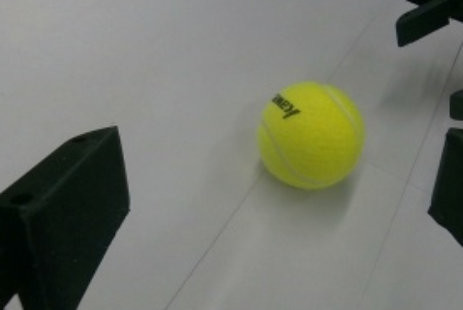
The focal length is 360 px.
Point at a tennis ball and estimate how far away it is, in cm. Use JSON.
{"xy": [313, 136], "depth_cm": 20.1}
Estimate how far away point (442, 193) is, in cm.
9.5
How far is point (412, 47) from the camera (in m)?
0.368
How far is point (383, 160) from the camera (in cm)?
27.6
